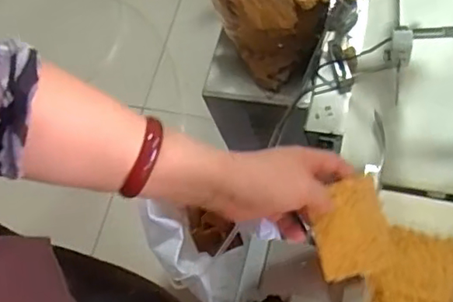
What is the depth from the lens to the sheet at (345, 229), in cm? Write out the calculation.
Edges: (351, 175), (351, 280)
Actual size across the view ≈ 9.9 cm
Size in pixels = 280 - 175 = 105 px
Focal length ≈ 570 px
Distance from the camera = focal length × actual size / size in pixels = 570 × 9.9 / 105 = 53.7 cm
